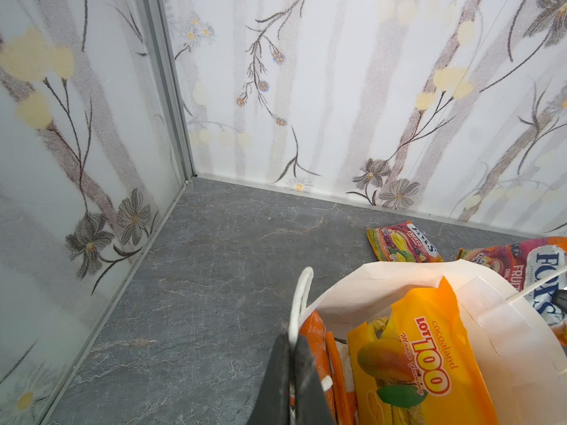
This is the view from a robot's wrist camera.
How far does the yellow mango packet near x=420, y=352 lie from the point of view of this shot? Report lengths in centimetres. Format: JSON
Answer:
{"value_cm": 23.5}
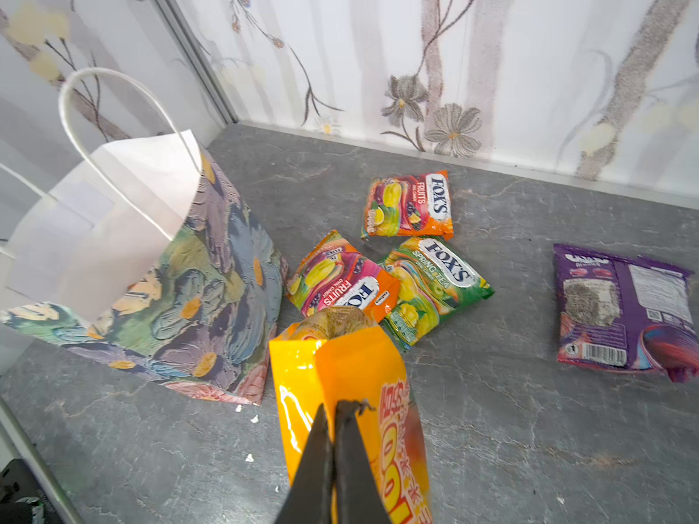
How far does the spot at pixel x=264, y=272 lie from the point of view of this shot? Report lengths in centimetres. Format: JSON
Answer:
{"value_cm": 40.8}
